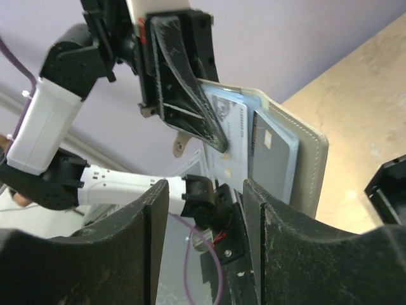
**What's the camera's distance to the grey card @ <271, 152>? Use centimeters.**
around 17.9 cm

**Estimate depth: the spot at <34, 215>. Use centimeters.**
around 253.5 cm

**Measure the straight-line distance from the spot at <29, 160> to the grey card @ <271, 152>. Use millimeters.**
around 373 mm

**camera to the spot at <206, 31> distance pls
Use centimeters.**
around 22.3 cm

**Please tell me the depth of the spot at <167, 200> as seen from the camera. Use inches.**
around 5.4 in

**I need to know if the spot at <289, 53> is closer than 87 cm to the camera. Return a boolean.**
true

